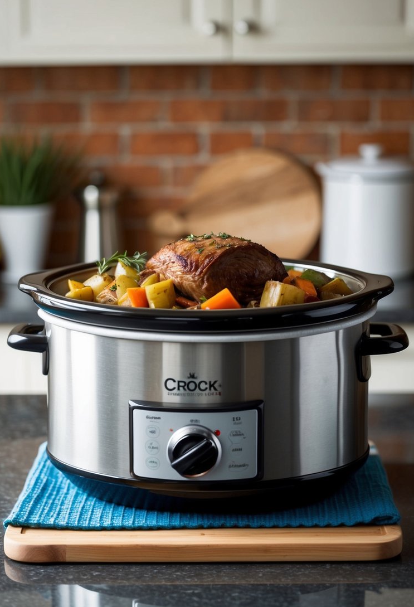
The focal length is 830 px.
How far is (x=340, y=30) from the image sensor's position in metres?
2.29

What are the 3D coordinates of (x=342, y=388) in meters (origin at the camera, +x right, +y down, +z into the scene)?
(0.14, 0.09, 0.86)

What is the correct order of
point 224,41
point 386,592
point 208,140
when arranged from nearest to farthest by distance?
point 386,592 → point 224,41 → point 208,140

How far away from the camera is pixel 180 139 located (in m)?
2.71

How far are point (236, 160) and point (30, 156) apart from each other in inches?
25.2

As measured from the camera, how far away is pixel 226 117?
8.84ft

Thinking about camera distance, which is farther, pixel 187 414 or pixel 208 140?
pixel 208 140

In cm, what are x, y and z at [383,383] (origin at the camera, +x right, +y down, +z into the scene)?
(45, 21, 213)

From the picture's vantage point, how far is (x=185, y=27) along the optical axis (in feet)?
7.49

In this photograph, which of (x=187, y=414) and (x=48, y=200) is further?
(x=48, y=200)

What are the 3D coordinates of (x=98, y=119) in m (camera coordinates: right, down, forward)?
(-0.35, -0.60, 2.71)

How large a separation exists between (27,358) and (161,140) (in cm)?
93

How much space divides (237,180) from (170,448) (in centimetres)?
191

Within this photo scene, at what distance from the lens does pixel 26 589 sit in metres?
0.76

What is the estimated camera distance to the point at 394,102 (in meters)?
2.67

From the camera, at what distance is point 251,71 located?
8.72ft

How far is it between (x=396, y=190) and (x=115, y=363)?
174 centimetres

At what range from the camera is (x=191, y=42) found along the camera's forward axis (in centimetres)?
229

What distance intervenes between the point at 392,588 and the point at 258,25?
6.03 feet

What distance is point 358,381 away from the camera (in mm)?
883

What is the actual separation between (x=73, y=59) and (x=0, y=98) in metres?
0.49

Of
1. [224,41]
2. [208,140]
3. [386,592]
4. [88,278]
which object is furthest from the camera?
[208,140]

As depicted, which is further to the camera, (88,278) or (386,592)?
(88,278)
